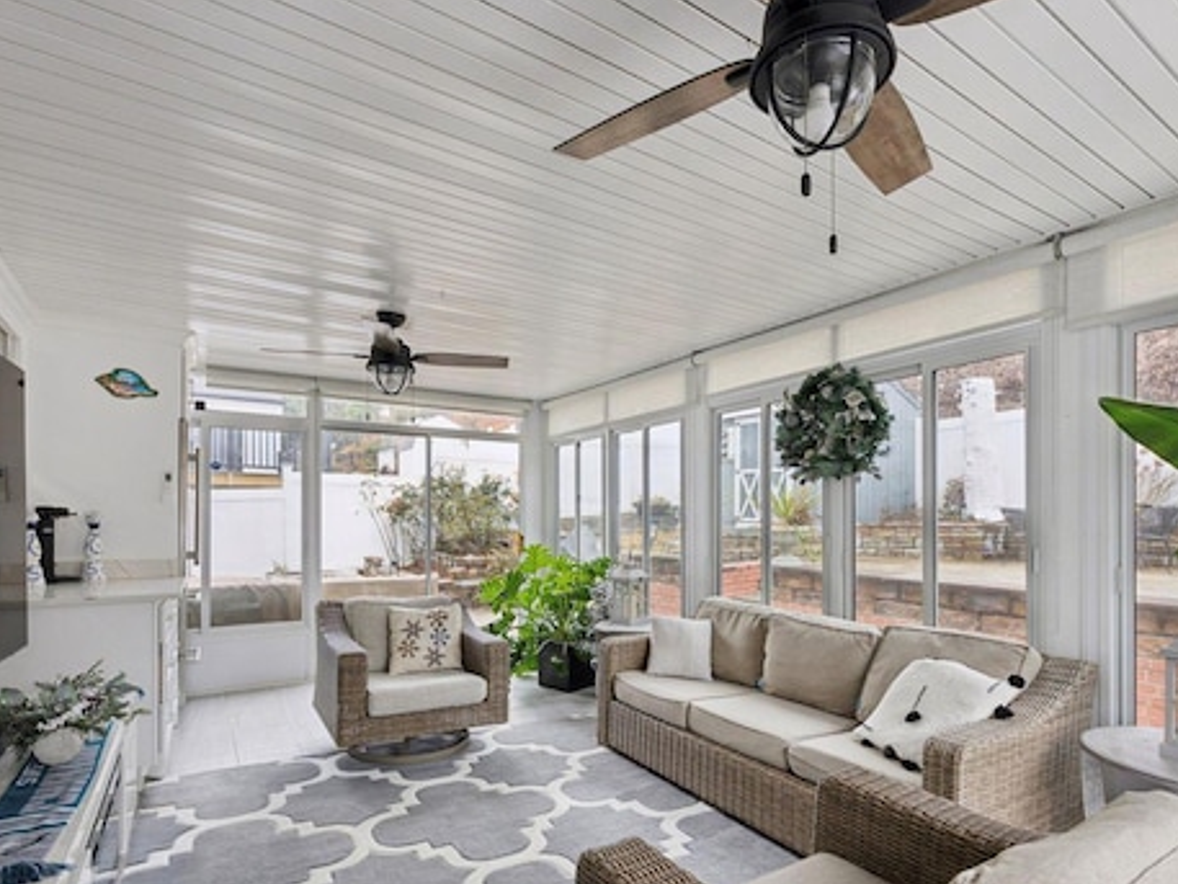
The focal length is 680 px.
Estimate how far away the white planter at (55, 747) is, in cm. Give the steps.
Opposite edges: (32, 756), (85, 737)
Physical size ≈ 16.8 cm
Apparent size = √((85 − 32)² + (756 − 737)²) = 56 px
Depth = focal length × physical size / apparent size = 680 × 16.8 / 56 = 204.0 cm
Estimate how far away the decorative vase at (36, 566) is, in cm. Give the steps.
Opposite edges: (32, 522), (37, 600)
Physical size ≈ 39.5 cm
Apparent size = √((37 − 32)² + (600 − 522)²) = 78 px
Depth = focal length × physical size / apparent size = 680 × 39.5 / 78 = 344.4 cm
